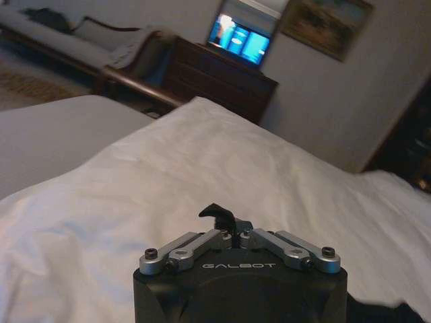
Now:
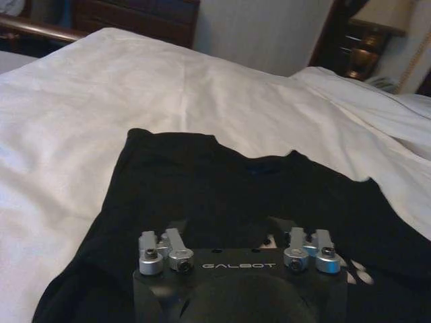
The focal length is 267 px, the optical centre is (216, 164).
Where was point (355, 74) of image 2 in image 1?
[425, 185]
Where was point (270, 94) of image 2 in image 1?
[352, 203]
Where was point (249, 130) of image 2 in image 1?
[346, 255]
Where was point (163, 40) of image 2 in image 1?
[236, 109]
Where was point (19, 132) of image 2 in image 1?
[157, 224]
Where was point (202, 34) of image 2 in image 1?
[271, 110]
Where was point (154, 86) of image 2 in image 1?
[252, 179]
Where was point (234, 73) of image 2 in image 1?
[313, 170]
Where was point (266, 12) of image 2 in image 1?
[336, 103]
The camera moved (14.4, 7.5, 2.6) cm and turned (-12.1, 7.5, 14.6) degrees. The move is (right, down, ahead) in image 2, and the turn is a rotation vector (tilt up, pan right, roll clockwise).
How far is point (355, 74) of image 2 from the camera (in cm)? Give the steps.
In image 1: (425, 185)
Lens distortion: small
Corrected for the turn = (425, 185) rotated by (12.1, -7.5, -14.6) degrees = (370, 83)
Disparity in x = 370 - 355 = 15 px
Pixels from centre = 370 - 216 = 154 px
Depth = (focal length × move right - pixels from centre × move ahead) / disparity = (267 × 14.4 - 154 × 2.6) / 15 = (3844.8 - 400.4) / 15 = 3444.4 / 15 = 229.6 cm
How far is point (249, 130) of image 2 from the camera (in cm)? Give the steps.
In image 1: (346, 255)
Lens distortion: small
Corrected for the turn = (346, 255) rotated by (12.1, -7.5, -14.6) degrees = (312, 165)
Disparity in x = 312 - 249 = 63 px
Pixels from centre = 312 - 216 = 96 px
Depth = (focal length × move right - pixels from centre × move ahead) / disparity = (267 × 14.4 - 96 × 2.6) / 63 = (3844.8 - 249.6) / 63 = 3595.2 / 63 = 57.1 cm
